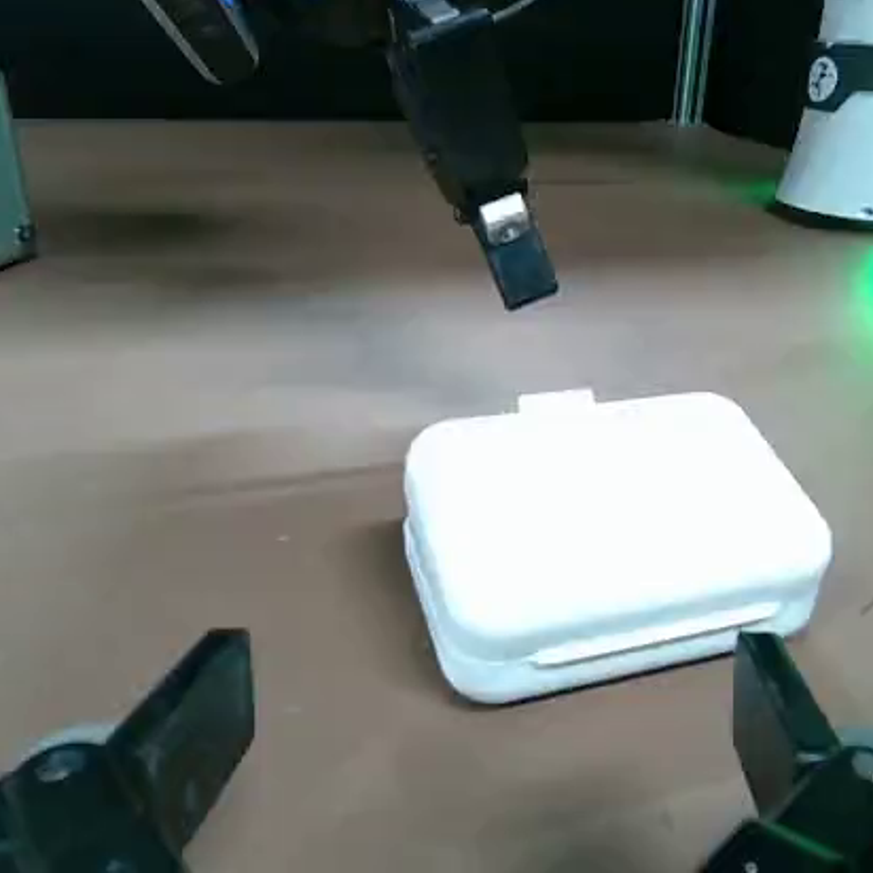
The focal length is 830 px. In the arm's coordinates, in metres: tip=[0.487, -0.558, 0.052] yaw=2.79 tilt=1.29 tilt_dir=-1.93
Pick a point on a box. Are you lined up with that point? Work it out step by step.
Box: at (602, 537)
Where the gripper would land if lowered vertically: (496, 827)
Gap right in the picture ≈ 0.023 m
Gap up in the picture ≈ 0.053 m
Picture right, in the arm's axes = (cos(yaw), sin(yaw)) = (cos(2.79), sin(2.79)) = (-0.939, 0.344)
Picture up, in the arm's axes = (-sin(yaw), cos(yaw)) = (-0.344, -0.939)
Move = gap right * picture right + gap up * picture up = 0.023 * (-0.939, 0.344) + 0.053 * (-0.344, -0.939) = (-0.040, -0.042) m
New position = tip + move = (0.487, -0.558) + (-0.040, -0.042) = (0.447, -0.600) m
Distance to move = sqrt((-0.040)^2 + (-0.042)^2) = 0.058 m
Lined up (within 0.02 m)? 0.058 >= 0.02, so no
